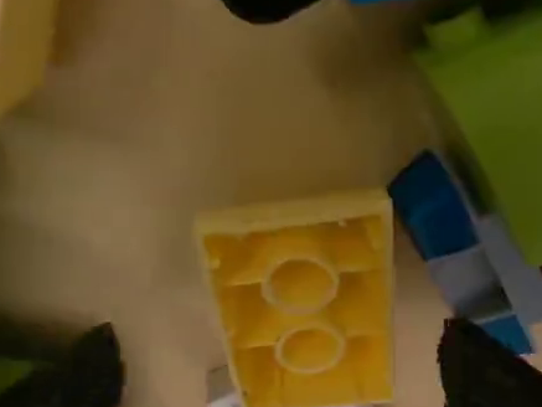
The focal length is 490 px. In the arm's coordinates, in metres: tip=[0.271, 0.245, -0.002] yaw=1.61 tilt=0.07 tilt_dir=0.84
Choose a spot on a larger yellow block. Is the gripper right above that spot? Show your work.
Larger yellow block: pixel (298, 269)
Where the gripper would land: (281, 338)
Gap right in the image ≈ 0.004 m
Gap up in the image ≈ 0.014 m
Image right, in the arm's axes = (cos(yaw), sin(yaw)) = (cos(1.61), sin(1.61)) = (-0.039, 0.999)
Image up, in the arm's axes = (-sin(yaw), cos(yaw)) = (-0.999, -0.039)
Move = gap right × image right + gap up × image up = 0.004 × (-0.039, 0.999) + 0.014 × (-0.999, -0.039) = (-0.014, 0.003) m
Goal = tip + move = (0.271, 0.245) + (-0.014, 0.003) = (0.257, 0.248) m
Distance to move = √((-0.014)² + 0.003²) = 0.014 m
Lined up (within 0.02 m)? 0.014 < 0.02, so yes
